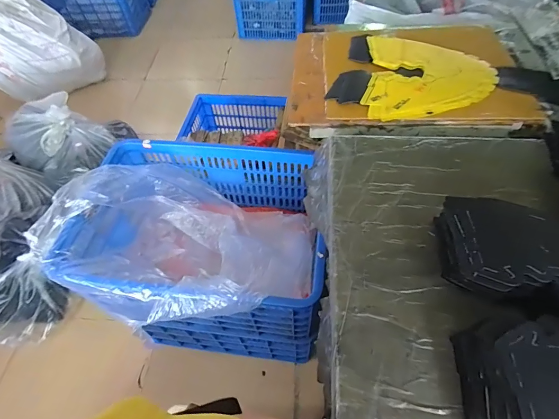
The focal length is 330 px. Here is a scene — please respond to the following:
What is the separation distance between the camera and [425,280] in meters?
0.447

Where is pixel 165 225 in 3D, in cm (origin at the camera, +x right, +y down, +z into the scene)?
(-31.6, 4.3, 91.1)

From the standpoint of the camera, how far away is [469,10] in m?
0.967

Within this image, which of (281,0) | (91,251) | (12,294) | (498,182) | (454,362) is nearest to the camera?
(454,362)

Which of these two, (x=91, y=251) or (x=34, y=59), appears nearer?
(x=91, y=251)

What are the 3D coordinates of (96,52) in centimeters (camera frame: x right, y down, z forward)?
(-102.1, -87.9, 182.9)

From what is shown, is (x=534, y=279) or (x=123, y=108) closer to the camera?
(x=534, y=279)

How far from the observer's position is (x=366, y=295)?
0.439m

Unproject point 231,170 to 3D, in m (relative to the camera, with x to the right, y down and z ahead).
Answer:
(-0.137, -0.110, 0.927)

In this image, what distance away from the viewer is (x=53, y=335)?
1178 millimetres

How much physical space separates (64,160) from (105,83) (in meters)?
0.918

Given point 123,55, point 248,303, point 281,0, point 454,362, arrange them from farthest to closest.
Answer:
1. point 123,55
2. point 281,0
3. point 248,303
4. point 454,362

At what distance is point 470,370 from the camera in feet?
1.195

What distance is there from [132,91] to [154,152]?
4.455 feet

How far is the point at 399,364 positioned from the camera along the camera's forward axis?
387mm

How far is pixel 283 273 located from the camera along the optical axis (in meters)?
0.689

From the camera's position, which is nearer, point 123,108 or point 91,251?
point 91,251

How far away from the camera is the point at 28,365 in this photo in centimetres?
113.8

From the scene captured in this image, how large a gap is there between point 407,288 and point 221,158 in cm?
61.7

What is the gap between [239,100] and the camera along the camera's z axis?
1.282 m

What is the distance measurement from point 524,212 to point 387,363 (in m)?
0.239

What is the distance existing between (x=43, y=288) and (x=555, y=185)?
1.409 m

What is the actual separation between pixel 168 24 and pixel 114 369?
2184 millimetres
